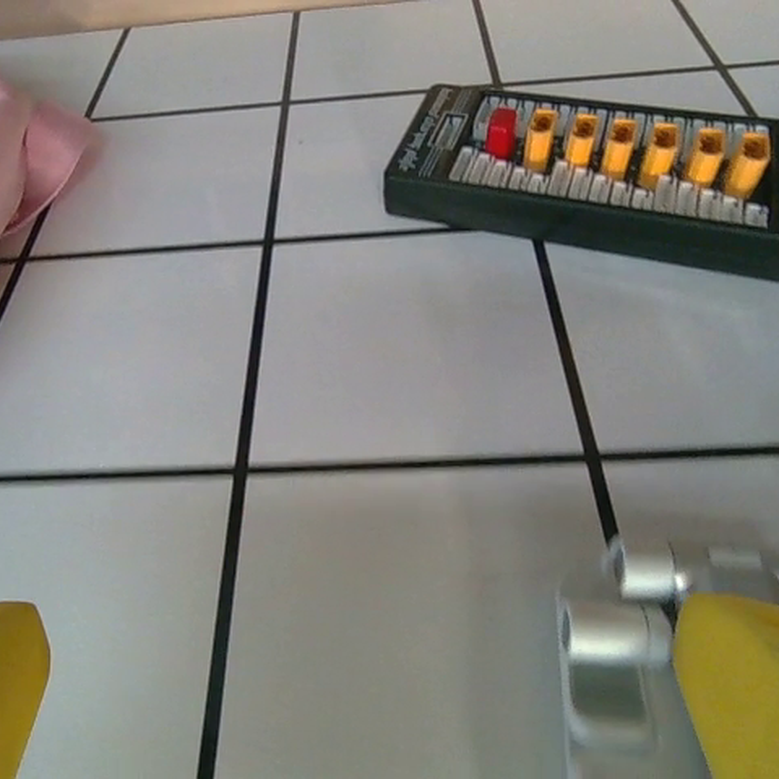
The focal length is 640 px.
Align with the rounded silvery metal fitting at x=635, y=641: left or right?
Right, I think.
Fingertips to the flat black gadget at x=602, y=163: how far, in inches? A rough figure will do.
It's 8 in.
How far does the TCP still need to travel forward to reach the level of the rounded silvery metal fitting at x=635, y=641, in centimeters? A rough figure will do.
Approximately 3 cm.
